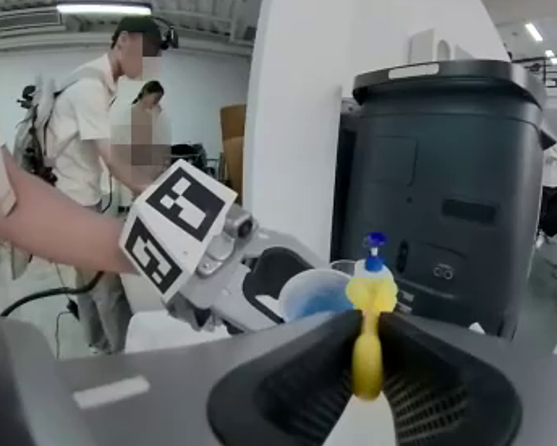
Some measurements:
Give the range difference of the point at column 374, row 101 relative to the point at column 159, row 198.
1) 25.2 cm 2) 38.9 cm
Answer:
2
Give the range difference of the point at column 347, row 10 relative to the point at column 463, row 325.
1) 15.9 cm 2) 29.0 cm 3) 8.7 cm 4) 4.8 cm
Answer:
3
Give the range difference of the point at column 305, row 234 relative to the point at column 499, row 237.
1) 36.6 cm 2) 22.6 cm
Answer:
1
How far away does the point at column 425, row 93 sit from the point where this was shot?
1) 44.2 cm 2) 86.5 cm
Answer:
1
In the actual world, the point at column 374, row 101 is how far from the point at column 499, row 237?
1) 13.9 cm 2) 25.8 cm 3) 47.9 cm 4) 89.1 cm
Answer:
3
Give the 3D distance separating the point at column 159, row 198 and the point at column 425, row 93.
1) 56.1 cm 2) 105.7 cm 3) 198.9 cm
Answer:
1
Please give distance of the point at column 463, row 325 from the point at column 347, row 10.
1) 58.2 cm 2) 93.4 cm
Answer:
2
